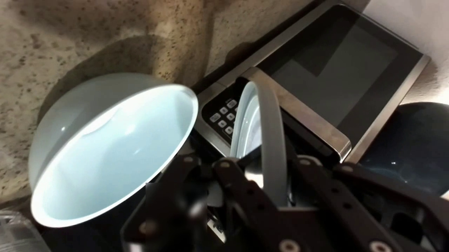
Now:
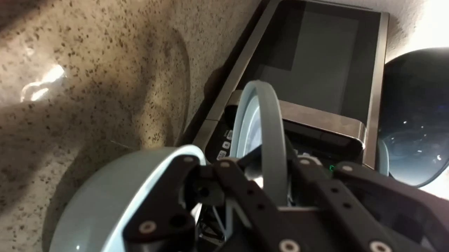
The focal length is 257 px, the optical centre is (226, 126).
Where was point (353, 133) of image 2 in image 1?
[337, 146]
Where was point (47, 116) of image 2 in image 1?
[83, 8]
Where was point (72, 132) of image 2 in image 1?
[97, 33]
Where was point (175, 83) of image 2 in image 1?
[202, 36]
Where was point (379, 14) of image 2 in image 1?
[420, 55]
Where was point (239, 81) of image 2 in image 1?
[261, 61]
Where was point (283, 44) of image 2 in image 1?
[317, 46]
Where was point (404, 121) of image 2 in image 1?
[393, 162]
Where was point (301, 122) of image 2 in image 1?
[296, 117]
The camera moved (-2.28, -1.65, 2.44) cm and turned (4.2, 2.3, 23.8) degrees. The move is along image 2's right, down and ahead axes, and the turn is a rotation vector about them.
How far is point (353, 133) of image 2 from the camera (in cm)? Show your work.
Same point in image 1: (337, 146)
Lens distortion: small
With the camera's turn undone = (337, 146) rotated by (-4.2, -2.3, -23.8) degrees = (328, 120)
Disparity in x = 328 - 353 = -25 px
Pixels from centre = 328 - 226 = 102 px
Depth = (focal length · move right - pixels from centre · move ahead) / disparity = (257 · (-2.28) - 102 · 2.44) / (-25) = (-585.96 - 248.88) / (-25) = -834.84 / (-25) = 33.4 cm
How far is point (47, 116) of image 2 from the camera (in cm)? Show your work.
Same point in image 1: (83, 8)
Lens distortion: small
With the camera's turn undone = (83, 8) rotated by (-4.2, -2.3, -23.8) degrees = (41, 96)
Disparity in y = 96 - 116 = -20 px
Pixels from centre = 96 - 126 = -30 px
Depth = (focal length · move down - pixels from centre · move ahead) / disparity = (257 · (-1.65) - (-30) · 2.44) / (-20) = (-424.05 - (-73.2)) / (-20) = -350.85 / (-20) = 17.5 cm
